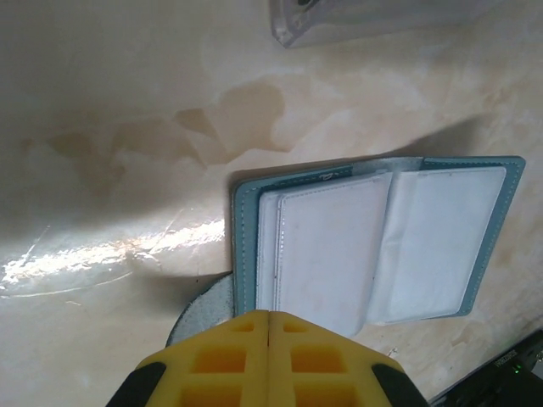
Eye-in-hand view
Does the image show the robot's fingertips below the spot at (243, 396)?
No.
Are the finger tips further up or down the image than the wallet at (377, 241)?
Down.
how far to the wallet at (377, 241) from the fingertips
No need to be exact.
Around 9 cm.
